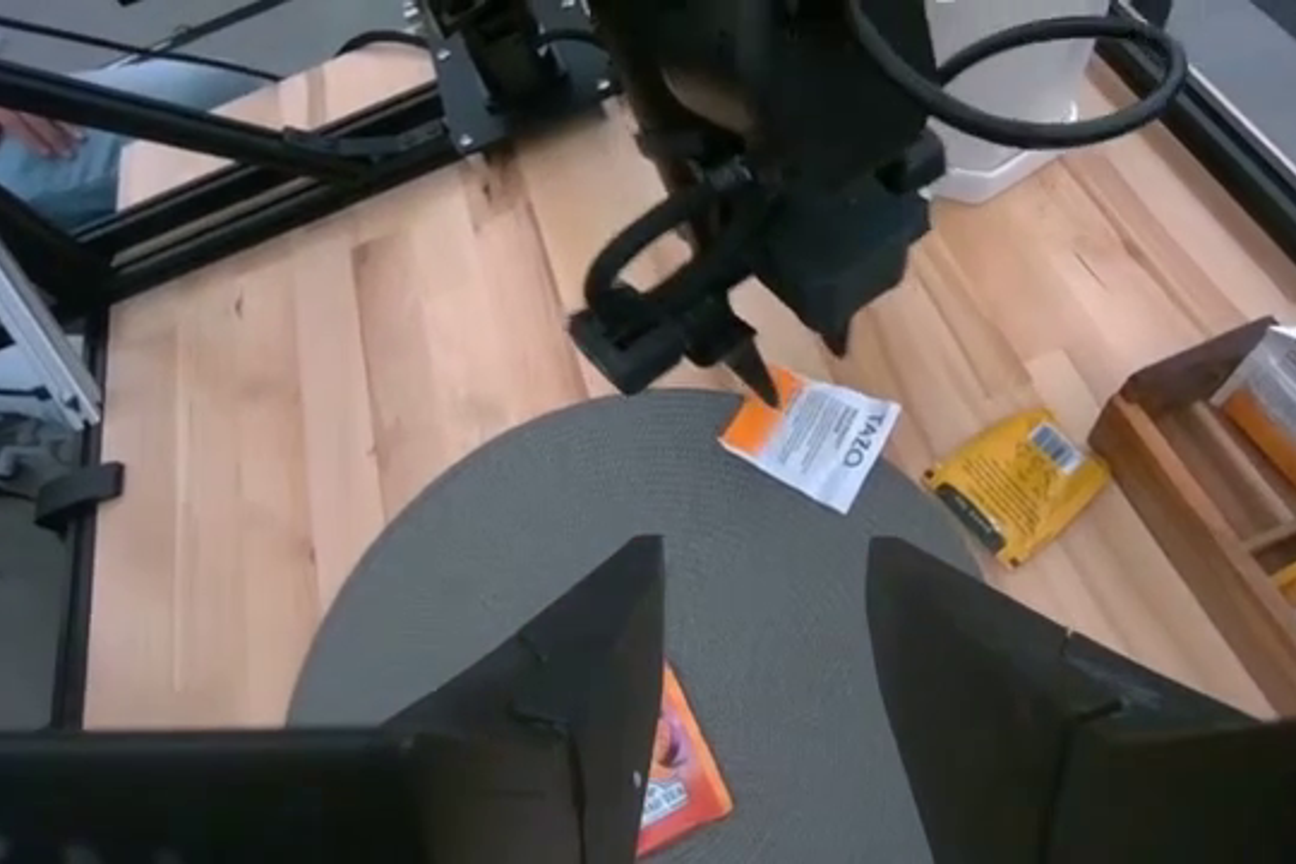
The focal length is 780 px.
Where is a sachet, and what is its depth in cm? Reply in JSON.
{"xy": [824, 442], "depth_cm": 41.7}
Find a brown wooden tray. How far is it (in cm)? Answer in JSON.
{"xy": [1186, 411], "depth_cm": 38.2}
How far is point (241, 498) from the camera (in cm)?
48.5
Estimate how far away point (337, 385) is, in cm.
51.0
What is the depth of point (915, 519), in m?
0.394
